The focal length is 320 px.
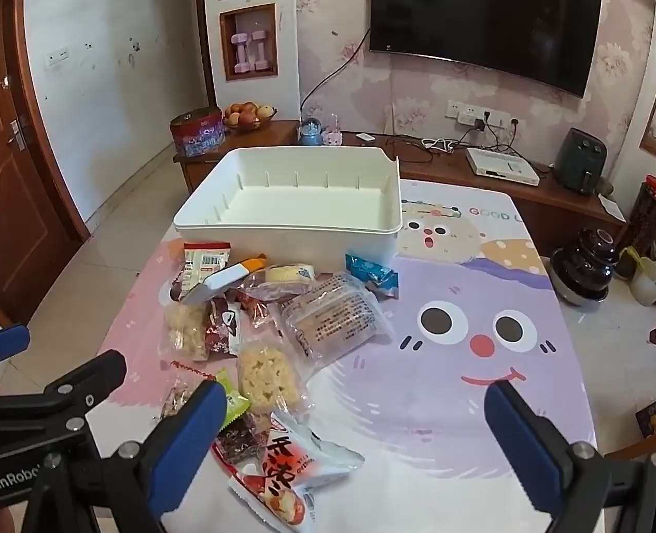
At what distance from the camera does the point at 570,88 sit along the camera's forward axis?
103.6 cm

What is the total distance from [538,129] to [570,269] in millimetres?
770

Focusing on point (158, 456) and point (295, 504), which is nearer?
point (158, 456)

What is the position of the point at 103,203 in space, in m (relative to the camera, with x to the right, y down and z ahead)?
(-1.669, -0.498, 1.895)

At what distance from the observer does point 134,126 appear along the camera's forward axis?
202.7 centimetres

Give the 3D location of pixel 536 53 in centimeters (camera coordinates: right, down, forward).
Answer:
(93.2, -103.5, 99.2)

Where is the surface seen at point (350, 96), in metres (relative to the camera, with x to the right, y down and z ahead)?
(0.098, -0.879, 1.467)

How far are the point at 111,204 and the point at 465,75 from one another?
243.7 centimetres

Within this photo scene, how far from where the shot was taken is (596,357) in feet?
3.152

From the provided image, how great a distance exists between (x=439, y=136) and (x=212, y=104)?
8.207 ft

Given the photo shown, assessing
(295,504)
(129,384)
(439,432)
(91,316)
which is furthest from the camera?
(91,316)

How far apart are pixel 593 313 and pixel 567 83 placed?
1160 millimetres

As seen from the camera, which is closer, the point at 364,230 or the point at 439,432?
the point at 439,432

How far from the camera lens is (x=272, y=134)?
53.32 inches

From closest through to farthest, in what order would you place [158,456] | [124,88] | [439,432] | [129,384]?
[158,456], [439,432], [129,384], [124,88]

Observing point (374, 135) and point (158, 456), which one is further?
point (374, 135)

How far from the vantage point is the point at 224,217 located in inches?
21.44

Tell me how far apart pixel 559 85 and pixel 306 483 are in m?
1.778

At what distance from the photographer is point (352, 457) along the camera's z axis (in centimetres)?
22.7

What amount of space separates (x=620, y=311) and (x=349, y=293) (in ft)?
5.498

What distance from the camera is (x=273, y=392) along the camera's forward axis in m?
0.282

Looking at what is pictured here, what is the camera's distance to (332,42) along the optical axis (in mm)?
1275

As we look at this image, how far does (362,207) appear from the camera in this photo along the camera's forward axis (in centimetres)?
54.7
